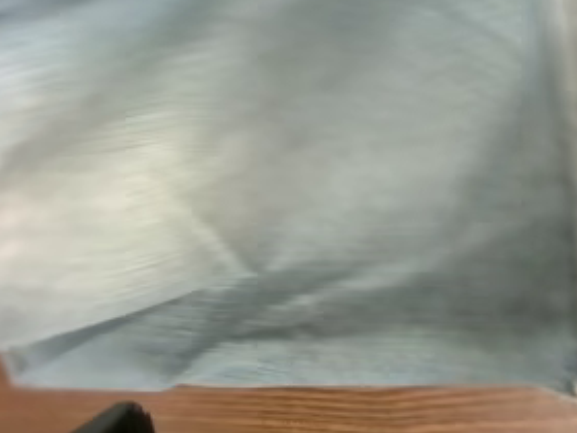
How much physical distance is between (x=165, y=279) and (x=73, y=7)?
0.112 metres

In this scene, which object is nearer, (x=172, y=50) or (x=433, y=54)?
(x=433, y=54)

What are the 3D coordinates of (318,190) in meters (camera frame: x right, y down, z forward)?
(0.011, -0.009, 0.231)

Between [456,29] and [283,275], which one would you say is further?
[283,275]

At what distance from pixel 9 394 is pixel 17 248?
0.120m

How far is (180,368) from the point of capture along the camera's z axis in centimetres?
30.7

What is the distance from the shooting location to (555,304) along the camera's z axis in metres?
0.194

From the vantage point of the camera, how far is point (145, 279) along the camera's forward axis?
0.295m

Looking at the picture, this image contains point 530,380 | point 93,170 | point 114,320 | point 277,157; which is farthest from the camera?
point 114,320

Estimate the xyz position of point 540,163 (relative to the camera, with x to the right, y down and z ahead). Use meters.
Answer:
(0.071, -0.015, 0.181)

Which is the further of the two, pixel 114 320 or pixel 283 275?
pixel 114 320

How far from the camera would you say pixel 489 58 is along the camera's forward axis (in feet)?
0.586

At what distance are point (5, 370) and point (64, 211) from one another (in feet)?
0.458

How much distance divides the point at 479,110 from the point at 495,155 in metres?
0.014

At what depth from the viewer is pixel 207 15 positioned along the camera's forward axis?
22.6 cm

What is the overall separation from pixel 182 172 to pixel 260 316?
0.210 ft

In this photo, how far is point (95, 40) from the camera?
0.258 m

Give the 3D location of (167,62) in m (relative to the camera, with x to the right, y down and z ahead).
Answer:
(-0.042, -0.055, 0.244)

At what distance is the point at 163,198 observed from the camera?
0.894 feet

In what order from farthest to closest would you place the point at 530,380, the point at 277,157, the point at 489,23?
the point at 277,157 → the point at 530,380 → the point at 489,23

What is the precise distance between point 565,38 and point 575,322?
0.084 m

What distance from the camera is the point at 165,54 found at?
24.3 centimetres

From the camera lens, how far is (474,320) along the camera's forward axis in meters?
0.214
